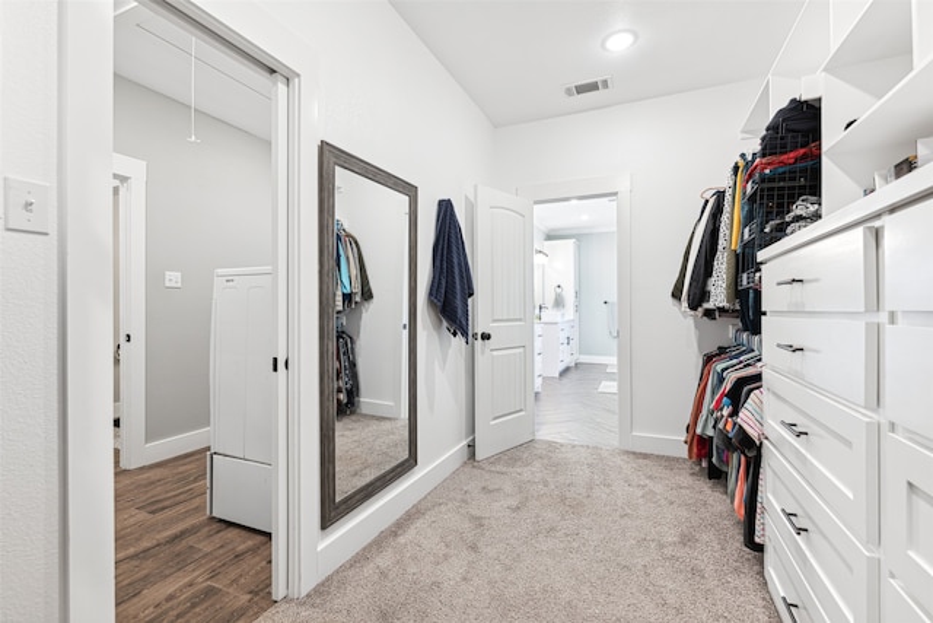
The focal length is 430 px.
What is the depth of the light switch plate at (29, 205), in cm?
92.9
